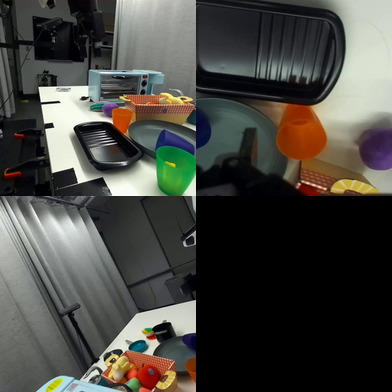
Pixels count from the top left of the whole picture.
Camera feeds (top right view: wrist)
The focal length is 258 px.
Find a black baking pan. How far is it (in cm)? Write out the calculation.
Position in the image: (257, 47)
Endpoints: (250, 98), (263, 1)
Span in the image = sqrt((263 - 250)^2 + (98 - 1)^2) = 98 px
True span ≈ 14.9 cm
Depth = focal length * true span / span in the image = 258 * 14.9 / 98 = 39.2 cm
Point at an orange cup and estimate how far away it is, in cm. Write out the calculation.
Position in the image: (300, 134)
Endpoints: (297, 159), (307, 106)
Span in the image = sqrt((307 - 297)^2 + (159 - 106)^2) = 54 px
True span ≈ 9.0 cm
Depth = focal length * true span / span in the image = 258 * 9.0 / 54 = 43.0 cm
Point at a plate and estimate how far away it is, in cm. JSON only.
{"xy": [228, 120], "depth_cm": 47.4}
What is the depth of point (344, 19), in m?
0.38
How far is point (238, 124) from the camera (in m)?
0.48
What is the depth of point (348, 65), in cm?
41.8
